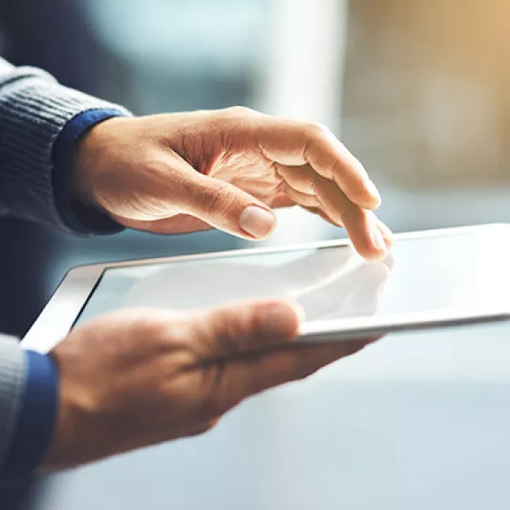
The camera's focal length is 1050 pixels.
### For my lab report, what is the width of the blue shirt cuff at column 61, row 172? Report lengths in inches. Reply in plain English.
Looks like 2.8 in.

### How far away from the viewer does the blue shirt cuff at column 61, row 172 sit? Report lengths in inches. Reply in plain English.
The blue shirt cuff at column 61, row 172 sits about 24.3 in away.

